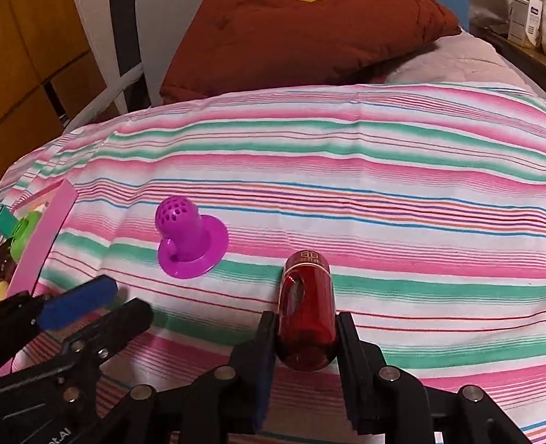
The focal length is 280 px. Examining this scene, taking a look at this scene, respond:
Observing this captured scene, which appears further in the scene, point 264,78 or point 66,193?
point 264,78

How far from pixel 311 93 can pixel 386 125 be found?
4.55 inches

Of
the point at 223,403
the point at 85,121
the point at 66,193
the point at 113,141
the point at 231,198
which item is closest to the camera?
the point at 223,403

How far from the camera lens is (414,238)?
6.99 inches

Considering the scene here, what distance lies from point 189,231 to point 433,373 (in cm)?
17.0

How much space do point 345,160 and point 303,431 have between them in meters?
0.210

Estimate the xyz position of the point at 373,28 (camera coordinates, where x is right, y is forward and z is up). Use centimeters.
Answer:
(15.2, 36.0, 32.6)

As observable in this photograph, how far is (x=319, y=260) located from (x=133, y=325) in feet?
0.333

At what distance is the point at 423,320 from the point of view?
0.454 feet

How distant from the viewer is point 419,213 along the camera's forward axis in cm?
19.0

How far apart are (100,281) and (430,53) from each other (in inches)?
23.76

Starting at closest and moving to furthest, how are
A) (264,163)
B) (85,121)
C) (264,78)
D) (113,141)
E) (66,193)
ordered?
(264,163)
(66,193)
(113,141)
(264,78)
(85,121)

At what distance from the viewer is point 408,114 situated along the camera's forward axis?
0.901 ft

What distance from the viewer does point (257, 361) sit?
0.267 feet

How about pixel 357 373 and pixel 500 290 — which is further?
pixel 500 290

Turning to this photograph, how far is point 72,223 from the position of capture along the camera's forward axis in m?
0.256

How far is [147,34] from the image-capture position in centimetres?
77.7

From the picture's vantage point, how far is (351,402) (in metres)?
0.067

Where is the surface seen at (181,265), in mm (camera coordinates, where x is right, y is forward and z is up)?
(-65, 189, -30)

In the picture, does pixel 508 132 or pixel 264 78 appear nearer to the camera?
pixel 508 132

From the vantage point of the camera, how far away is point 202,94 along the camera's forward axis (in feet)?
1.553

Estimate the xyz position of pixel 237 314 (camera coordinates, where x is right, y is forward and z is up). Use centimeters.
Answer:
(-2.2, 16.2, -5.5)

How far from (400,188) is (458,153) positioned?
0.292ft
